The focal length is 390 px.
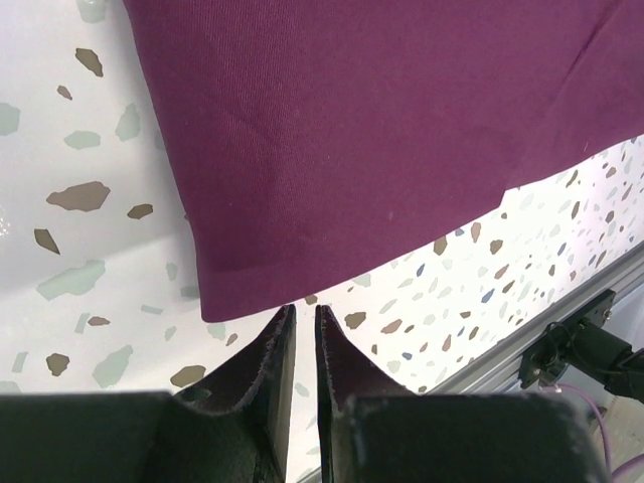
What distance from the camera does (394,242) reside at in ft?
0.670

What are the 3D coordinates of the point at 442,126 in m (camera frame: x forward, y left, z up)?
(0.191, -0.056, 0.058)

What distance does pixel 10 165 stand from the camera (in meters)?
0.137

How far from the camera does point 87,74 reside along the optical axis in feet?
0.454

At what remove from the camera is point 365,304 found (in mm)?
278

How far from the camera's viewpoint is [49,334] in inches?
6.62

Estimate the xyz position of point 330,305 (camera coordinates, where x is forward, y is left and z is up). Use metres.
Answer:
(0.258, -0.001, -0.040)

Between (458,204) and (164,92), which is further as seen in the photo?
(458,204)

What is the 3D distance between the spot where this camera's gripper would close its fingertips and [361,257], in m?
0.058

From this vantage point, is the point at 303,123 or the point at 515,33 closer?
the point at 303,123

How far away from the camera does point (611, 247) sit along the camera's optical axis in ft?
1.666

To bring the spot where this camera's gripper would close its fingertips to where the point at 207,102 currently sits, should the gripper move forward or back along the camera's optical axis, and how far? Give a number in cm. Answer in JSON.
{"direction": "back", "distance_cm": 1.8}

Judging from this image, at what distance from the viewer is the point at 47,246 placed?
0.504 feet

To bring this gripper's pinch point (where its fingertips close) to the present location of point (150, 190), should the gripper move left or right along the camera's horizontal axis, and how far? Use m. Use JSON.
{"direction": "left", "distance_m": 0.068}

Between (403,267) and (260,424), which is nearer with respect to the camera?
(260,424)

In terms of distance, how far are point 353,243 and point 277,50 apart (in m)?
0.091

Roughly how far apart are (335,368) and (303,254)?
0.309ft

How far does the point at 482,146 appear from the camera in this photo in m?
0.213

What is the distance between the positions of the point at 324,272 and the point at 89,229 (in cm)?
10.3

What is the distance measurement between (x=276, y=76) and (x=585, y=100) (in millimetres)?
280

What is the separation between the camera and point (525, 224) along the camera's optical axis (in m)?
0.358

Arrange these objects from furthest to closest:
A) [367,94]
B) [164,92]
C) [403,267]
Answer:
[403,267] → [367,94] → [164,92]

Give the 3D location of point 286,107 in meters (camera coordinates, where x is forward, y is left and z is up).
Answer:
(0.140, 0.015, 0.049)

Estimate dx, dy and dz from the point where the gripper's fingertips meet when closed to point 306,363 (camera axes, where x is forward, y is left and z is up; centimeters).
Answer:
(12.1, 0.7, -5.7)

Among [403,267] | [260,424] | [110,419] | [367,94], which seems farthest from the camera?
[403,267]

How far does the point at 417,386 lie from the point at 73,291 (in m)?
0.305

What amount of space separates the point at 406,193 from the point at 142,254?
0.127 metres
